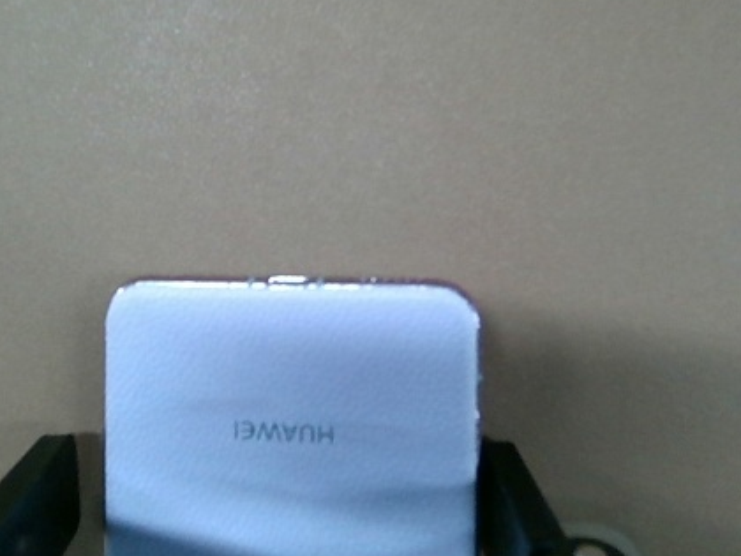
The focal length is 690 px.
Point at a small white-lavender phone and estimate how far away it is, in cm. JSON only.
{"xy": [291, 417], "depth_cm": 12.7}
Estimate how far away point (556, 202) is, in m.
0.149
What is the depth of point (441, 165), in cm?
15.1
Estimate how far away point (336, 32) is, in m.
0.153
